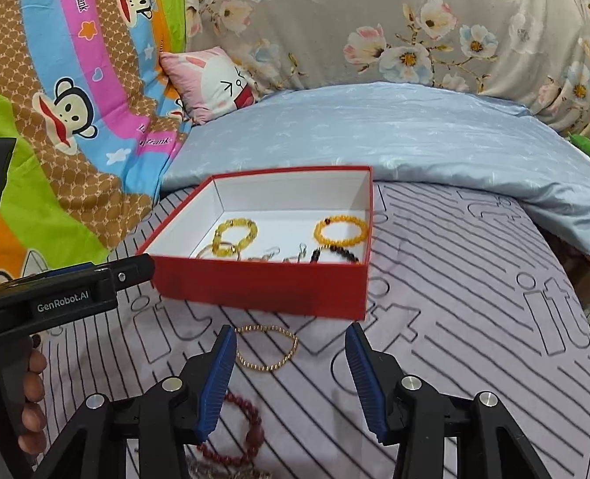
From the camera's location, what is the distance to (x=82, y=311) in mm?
93

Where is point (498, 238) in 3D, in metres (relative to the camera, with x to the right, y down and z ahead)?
(0.255, -0.008, 0.272)

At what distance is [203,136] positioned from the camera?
721 millimetres

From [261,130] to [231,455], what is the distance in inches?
26.45

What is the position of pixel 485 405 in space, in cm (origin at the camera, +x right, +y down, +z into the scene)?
(5.7, 4.7, 5.4)

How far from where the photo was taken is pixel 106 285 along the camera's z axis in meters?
0.103

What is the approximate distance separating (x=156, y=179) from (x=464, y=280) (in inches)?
22.35

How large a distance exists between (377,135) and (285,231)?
1.057ft

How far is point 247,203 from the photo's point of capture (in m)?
0.398

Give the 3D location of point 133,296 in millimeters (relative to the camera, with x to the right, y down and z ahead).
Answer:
(-201, 67, 291)

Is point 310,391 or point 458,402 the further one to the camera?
point 310,391

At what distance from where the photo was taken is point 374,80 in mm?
980

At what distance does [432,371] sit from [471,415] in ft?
0.446

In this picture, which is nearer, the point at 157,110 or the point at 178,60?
the point at 157,110

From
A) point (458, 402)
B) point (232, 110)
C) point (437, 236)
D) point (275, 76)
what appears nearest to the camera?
point (458, 402)

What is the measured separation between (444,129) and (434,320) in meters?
0.528

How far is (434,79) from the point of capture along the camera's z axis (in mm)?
886

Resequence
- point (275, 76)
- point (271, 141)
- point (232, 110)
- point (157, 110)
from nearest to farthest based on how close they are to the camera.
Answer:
point (271, 141), point (157, 110), point (232, 110), point (275, 76)

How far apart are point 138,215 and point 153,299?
271mm

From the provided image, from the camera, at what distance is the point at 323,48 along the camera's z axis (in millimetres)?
918

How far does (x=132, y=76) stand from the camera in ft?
2.007

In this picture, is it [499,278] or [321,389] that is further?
[499,278]

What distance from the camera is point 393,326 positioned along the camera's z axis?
213 mm
